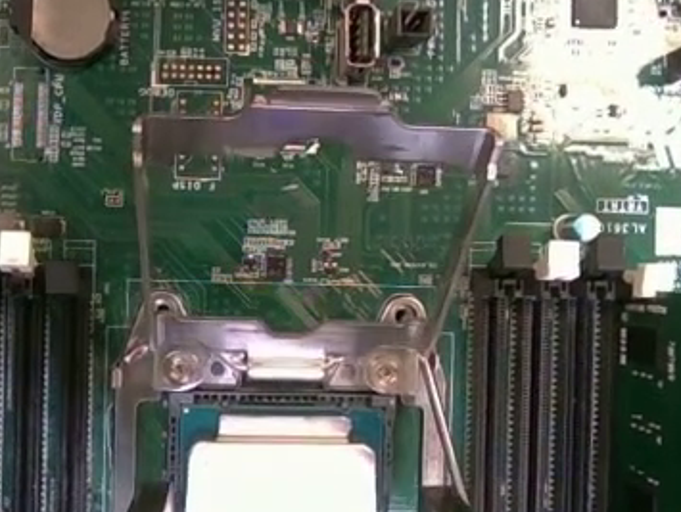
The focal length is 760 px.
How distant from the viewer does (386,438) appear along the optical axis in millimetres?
172

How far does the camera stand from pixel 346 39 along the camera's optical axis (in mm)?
166

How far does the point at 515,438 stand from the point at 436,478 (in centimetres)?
2.1

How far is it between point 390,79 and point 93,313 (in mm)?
88

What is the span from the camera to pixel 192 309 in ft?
0.562

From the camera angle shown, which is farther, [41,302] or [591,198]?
[591,198]

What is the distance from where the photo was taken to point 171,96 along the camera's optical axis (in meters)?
0.172

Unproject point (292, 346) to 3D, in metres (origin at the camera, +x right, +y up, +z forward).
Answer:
(-0.011, -0.020, 0.170)

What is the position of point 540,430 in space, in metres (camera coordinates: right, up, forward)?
(0.045, -0.040, 0.180)

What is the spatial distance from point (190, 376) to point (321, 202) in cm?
5.0

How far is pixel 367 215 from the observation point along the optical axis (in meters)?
0.178

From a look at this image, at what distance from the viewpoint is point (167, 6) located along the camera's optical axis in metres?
0.172

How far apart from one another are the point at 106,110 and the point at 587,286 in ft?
0.374

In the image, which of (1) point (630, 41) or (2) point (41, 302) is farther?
(1) point (630, 41)

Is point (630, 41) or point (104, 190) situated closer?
point (104, 190)

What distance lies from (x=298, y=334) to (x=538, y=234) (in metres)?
0.061

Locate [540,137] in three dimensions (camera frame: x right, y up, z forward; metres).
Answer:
(0.046, 0.028, 0.185)

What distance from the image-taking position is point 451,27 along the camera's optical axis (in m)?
0.182

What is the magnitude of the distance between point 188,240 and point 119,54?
46 millimetres

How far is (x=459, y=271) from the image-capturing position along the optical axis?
181 mm

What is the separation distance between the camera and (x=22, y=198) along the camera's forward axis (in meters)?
0.165
